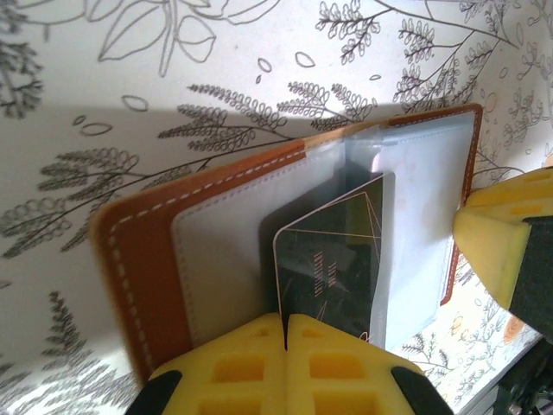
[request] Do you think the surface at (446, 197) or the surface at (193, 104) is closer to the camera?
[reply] surface at (193, 104)
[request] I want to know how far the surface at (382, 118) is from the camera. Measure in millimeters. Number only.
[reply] 119
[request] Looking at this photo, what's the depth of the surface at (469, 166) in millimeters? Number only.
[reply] 149
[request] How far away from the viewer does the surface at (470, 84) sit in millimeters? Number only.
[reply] 141
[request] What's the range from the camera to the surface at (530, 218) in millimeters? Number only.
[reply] 110
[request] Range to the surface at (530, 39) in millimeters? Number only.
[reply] 155
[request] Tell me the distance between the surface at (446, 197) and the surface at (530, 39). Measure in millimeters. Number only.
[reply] 89
